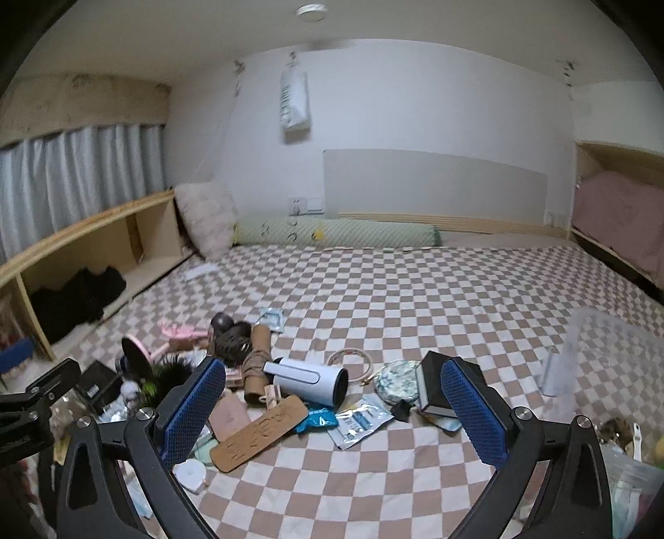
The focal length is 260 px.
**Question:** Which of these is closer to the viewer: the checkered blanket located at (x=415, y=299) or the white cylinder located at (x=307, y=382)?
**Answer:** Should be the white cylinder.

**Question:** How far is the spot at pixel (x=216, y=434) from where the picture was taken?
**Answer:** Roughly 0.310m from the viewpoint.

**Question:** In terms of distance to the camera, which is greater: the spot at pixel (x=480, y=479) or the spot at pixel (x=488, y=118)?
**Answer:** The spot at pixel (x=488, y=118), it's more distant.

**Question:** Could you check which is nearer to the camera, the spot at pixel (x=343, y=369) or the spot at pixel (x=225, y=228)?
**Answer:** The spot at pixel (x=343, y=369), it seems.

**Question:** Is distance camera to the spot at pixel (x=148, y=264) smaller than 2m? Yes or no?
**Answer:** yes

**Question:** So how far away from us is the spot at pixel (x=328, y=217) in this picture?
**Answer:** The depth is 1.158m.

**Question:** So how far is the checkered blanket located at (x=415, y=299) from the white cylinder located at (x=307, y=382)?
**Answer:** 0.413m

**Question:** What's the distance between the spot at pixel (x=148, y=264) and the spot at pixel (x=488, y=118)?
**Answer:** Roughly 1.660m in a straight line.

